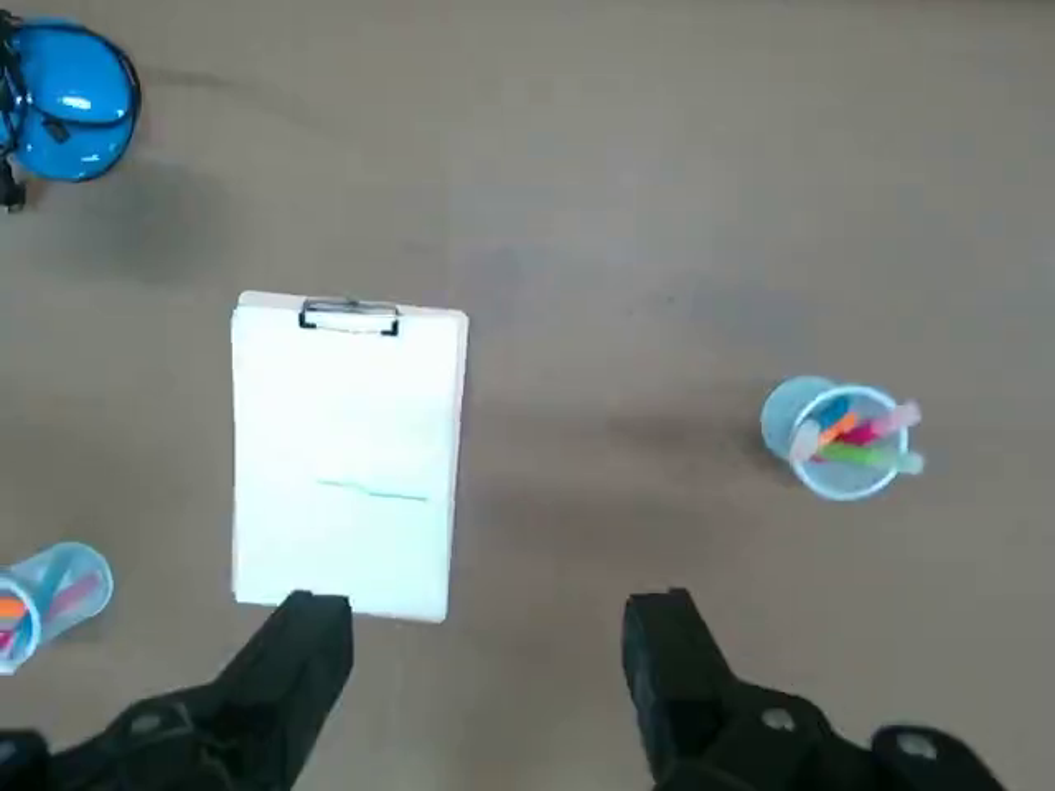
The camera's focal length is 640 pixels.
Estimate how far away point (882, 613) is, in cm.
60.9
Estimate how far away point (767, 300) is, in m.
0.571
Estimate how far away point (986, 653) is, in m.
0.608
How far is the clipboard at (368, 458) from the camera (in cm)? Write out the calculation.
Actual span ~ 22.2 cm
Edges: (234, 448), (457, 465)
Span in pixels = sqrt((457 - 234)**2 + (465 - 448)**2) = 224 px
Depth = focal length * actual span / span in pixels = 640 * 22.2 / 224 = 63.4 cm
